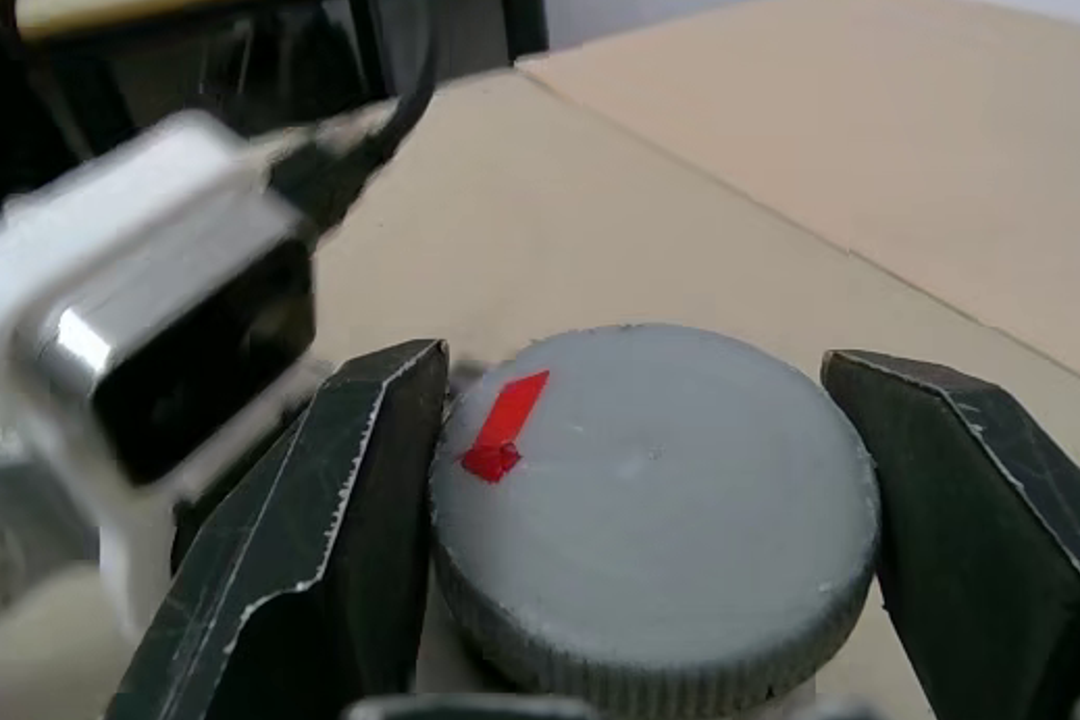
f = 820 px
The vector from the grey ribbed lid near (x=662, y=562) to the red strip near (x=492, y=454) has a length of 2.1 centimetres.
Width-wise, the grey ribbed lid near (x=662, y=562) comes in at 4.4 centimetres.
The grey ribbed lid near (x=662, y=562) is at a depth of 7.6 centimetres.
